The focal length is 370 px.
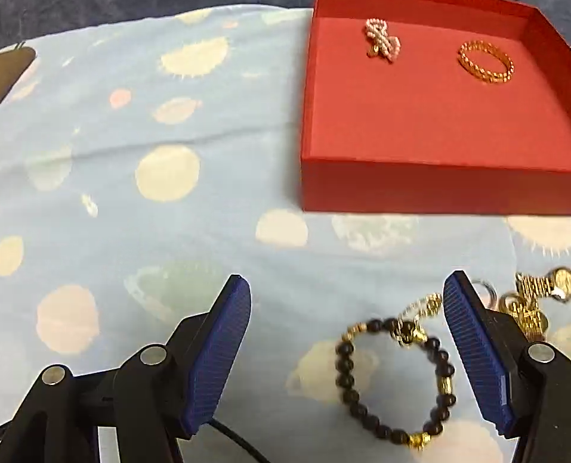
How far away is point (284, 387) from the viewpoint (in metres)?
0.168

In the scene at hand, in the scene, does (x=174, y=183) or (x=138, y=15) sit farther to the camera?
(x=138, y=15)

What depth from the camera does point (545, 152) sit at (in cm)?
23.2

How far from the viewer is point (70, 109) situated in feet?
0.897

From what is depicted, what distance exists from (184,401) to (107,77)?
31.7cm

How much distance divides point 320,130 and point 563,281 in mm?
193

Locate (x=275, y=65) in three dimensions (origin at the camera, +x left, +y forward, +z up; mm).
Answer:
(12, 290, 139)

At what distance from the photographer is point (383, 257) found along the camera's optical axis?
0.660 ft

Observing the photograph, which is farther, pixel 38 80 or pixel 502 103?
pixel 38 80

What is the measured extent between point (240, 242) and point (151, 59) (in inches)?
8.30

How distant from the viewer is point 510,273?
18.9cm

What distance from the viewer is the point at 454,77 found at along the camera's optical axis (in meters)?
0.279

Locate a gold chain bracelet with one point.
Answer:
(487,62)

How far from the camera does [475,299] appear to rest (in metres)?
0.093

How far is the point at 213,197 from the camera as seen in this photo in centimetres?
22.6

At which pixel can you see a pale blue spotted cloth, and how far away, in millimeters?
[120, 205], 224 millimeters

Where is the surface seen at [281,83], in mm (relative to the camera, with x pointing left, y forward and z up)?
(5, 276, 116)

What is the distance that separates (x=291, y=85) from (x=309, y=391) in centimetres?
22.0

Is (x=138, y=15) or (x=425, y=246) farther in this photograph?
(x=138, y=15)
